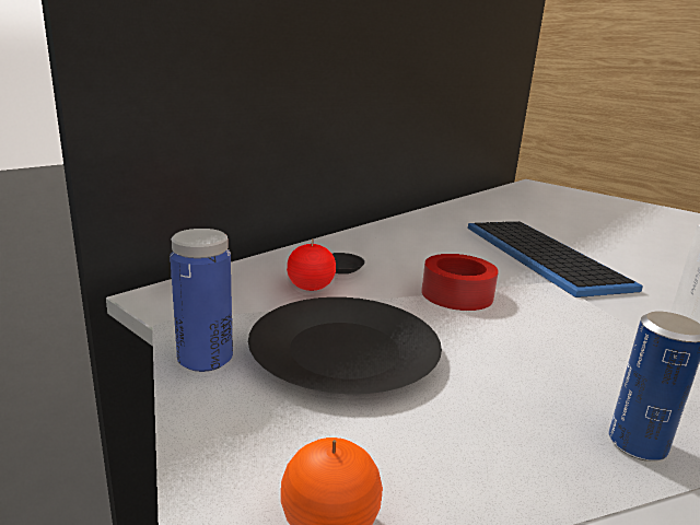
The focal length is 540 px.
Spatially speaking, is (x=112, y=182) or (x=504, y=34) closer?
(x=112, y=182)

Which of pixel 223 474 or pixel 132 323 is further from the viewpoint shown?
pixel 132 323

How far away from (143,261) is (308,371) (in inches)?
15.02

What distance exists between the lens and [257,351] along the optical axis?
0.61 meters

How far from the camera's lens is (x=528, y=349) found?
68.6 cm

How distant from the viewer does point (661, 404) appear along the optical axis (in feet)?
1.56

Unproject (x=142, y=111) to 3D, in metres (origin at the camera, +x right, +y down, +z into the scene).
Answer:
(-0.296, -0.217, 0.765)

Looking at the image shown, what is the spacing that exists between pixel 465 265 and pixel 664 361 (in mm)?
408

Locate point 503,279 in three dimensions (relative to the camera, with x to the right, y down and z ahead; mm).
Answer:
(261, 29, 909)

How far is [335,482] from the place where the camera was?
1.206 feet

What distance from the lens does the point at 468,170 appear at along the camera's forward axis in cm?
151.7

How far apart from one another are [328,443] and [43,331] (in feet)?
6.15

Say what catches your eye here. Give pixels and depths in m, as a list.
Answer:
- bowl (347, 263): 0.925 m
- can (655, 385): 0.472 m
- keyboard (555, 260): 0.955 m

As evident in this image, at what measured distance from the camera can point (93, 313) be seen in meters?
0.80

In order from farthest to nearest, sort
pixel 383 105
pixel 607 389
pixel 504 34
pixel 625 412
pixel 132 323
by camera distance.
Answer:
pixel 504 34, pixel 383 105, pixel 132 323, pixel 607 389, pixel 625 412

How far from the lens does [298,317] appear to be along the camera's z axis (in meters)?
0.71

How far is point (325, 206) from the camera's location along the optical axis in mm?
1111

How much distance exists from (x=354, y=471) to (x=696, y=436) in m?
0.38
